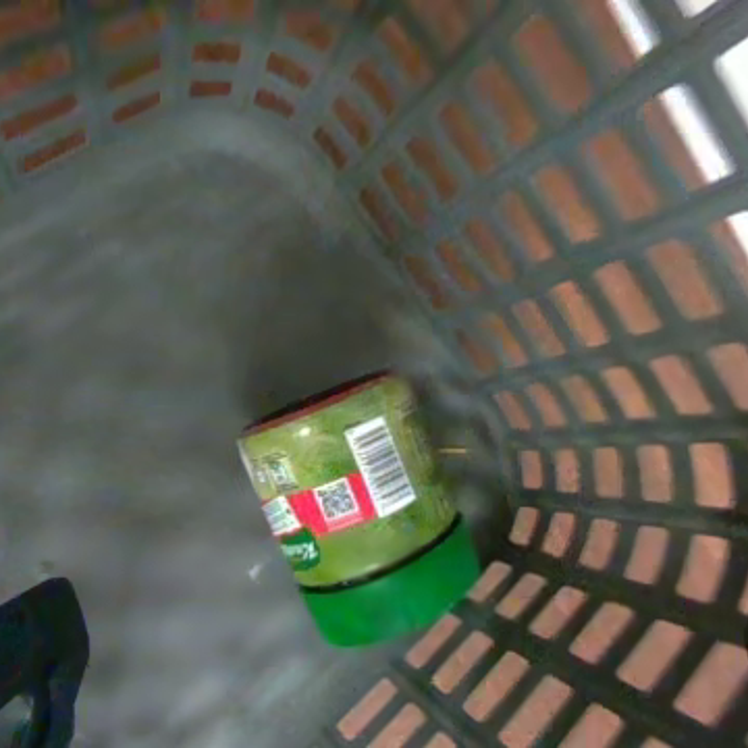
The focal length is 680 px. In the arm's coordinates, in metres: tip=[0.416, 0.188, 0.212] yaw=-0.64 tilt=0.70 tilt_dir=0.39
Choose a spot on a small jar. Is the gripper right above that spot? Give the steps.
Small jar: pixel (348, 499)
Spot straight below the gripper: (229, 517)
Error right in the picture ≈ 0.026 m
Error up in the picture ≈ 0.010 m
Picture right, in the arm's axes = (cos(yaw), sin(yaw)) = (cos(-0.64), sin(-0.64)) = (0.802, -0.597)
Picture up, in the arm's axes = (-sin(yaw), cos(yaw)) = (0.597, 0.802)
Move = error right * picture right + error up * picture up = 0.026 * (0.802, -0.597) + 0.010 * (0.597, 0.802) = (0.027, -0.008) m
Target = tip + move = (0.416, 0.188) + (0.027, -0.008) = (0.443, 0.180) m
Length of the move = sqrt(0.027^2 + (-0.008)^2) = 0.028 m
Lined up (within 0.02 m)? 0.028 >= 0.02, so no
